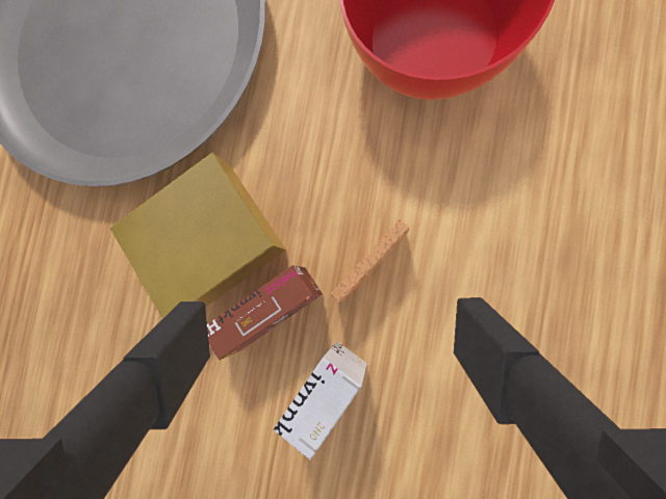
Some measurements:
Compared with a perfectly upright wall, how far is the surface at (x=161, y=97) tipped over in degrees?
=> 90°
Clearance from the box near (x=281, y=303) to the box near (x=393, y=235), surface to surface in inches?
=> 0.3 inches
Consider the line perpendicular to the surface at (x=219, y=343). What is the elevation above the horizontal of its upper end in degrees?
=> 90°
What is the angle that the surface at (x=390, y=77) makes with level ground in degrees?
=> 83°
